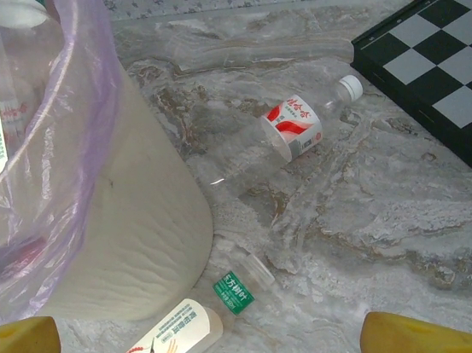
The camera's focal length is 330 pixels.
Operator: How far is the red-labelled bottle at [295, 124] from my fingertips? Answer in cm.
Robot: The red-labelled bottle at [295, 124] is 34.0 cm away.
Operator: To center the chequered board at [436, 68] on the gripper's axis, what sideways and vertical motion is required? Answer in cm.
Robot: Shift 26.4 cm to the right and 5.2 cm up.
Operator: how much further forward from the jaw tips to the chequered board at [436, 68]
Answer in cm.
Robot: About 33.9 cm, forward only.
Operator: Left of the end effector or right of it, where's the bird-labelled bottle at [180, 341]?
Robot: Left.
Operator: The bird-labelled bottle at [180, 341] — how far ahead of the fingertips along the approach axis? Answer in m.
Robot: 0.173 m.
